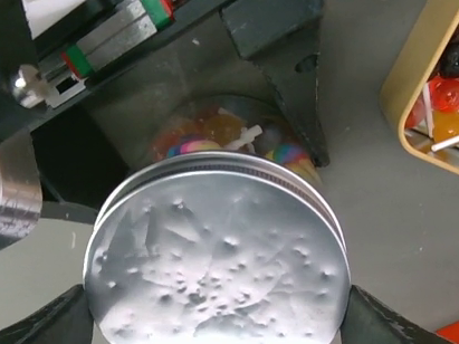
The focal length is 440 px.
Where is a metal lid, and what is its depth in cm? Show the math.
Location: (213, 268)
Endpoints: (83, 271), (348, 271)
Size in pixels = 348 - 83 = 265 px
Real size ≈ 7.9 cm
Distance = focal length · real size / size in pixels = 440 · 7.9 / 265 = 13.1 cm
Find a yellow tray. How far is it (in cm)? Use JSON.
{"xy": [390, 95], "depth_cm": 17.8}
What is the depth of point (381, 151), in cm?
21.1
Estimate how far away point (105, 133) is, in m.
0.219
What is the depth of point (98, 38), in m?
0.105
